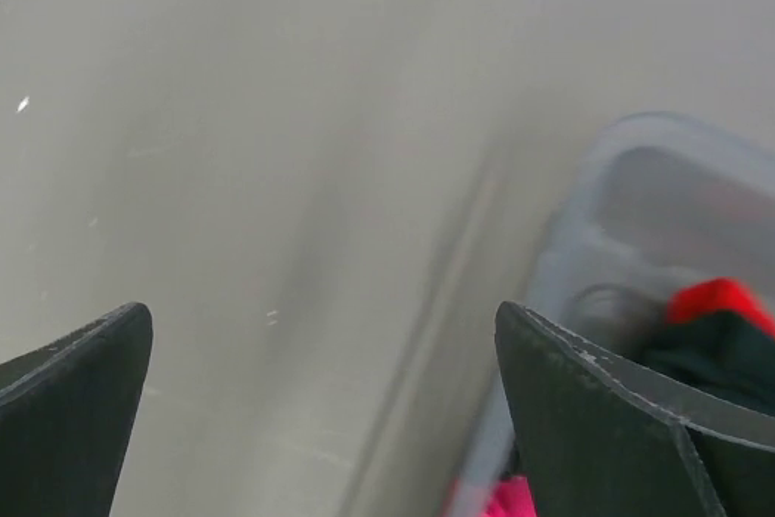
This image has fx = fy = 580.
Q: When the red scrap @ (724, 300) is dragged toward the photo's centre, which side of it leads, right or left?
A: Left
Q: On which side should I place a label so it stays clear of the red scrap @ (724, 300), right or left?
A: Left
